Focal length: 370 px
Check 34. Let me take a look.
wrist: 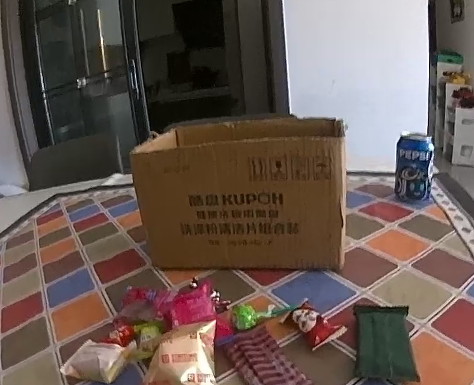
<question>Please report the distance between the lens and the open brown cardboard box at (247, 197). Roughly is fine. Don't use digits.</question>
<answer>thirty-eight centimetres</answer>
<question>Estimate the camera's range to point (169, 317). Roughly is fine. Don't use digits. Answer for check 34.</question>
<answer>thirty-three centimetres</answer>
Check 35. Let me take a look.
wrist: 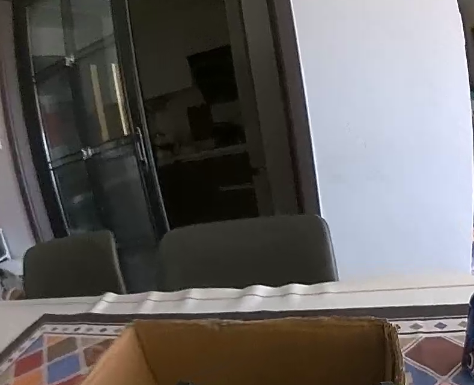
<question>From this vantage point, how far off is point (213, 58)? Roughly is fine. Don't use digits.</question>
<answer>one hundred ninety centimetres</answer>
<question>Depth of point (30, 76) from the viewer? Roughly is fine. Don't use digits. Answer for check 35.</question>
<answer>one hundred seventy-six centimetres</answer>
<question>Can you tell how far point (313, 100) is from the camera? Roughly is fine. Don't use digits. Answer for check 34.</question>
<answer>one hundred fifty-three centimetres</answer>
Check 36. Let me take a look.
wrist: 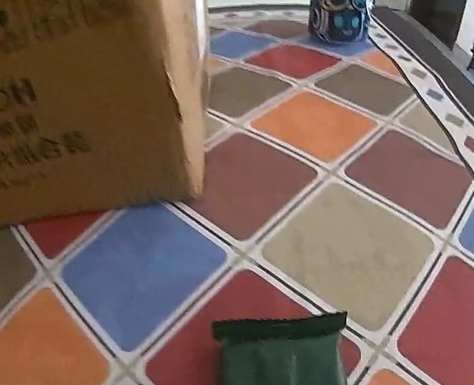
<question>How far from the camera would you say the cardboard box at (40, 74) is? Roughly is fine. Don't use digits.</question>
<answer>fourteen centimetres</answer>
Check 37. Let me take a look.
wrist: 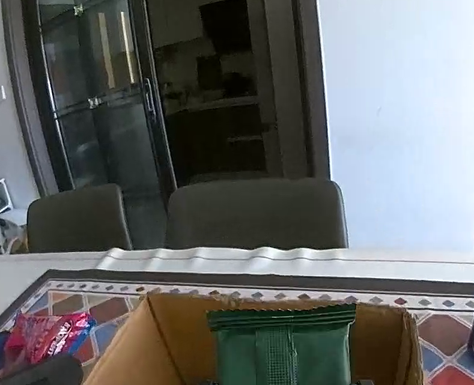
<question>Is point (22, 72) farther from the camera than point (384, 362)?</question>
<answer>yes</answer>
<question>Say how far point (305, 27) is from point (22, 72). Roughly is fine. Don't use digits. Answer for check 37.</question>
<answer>one hundred forty-six centimetres</answer>
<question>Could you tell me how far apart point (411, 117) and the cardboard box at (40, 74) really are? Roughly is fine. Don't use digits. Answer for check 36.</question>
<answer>twenty-four centimetres</answer>
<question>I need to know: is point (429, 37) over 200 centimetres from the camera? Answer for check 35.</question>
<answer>no</answer>
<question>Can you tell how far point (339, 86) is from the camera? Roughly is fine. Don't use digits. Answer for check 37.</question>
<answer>one hundred twenty-four centimetres</answer>
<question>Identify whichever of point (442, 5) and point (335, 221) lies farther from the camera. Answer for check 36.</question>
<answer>point (442, 5)</answer>
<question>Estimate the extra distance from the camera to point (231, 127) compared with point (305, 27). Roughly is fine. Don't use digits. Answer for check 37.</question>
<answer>two hundred thirty centimetres</answer>
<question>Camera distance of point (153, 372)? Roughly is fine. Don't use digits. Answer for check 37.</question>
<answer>thirty-one centimetres</answer>
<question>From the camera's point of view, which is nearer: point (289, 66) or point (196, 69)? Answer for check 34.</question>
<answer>point (289, 66)</answer>
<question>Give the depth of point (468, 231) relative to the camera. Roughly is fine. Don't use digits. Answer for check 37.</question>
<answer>one hundred twenty-six centimetres</answer>
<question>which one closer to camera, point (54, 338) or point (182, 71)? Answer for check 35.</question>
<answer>point (54, 338)</answer>
